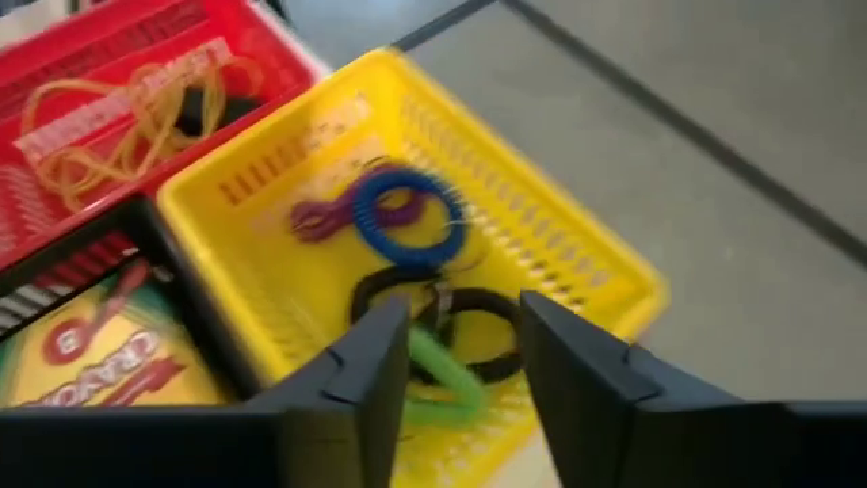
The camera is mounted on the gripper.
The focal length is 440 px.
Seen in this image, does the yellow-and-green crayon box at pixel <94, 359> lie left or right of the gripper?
left
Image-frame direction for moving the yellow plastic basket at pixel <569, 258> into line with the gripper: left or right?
left
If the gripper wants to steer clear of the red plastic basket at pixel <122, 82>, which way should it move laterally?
right
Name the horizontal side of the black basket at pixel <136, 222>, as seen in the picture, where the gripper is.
right
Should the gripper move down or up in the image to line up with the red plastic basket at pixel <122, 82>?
up
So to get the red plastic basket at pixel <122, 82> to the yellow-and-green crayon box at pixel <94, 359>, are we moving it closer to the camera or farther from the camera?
closer
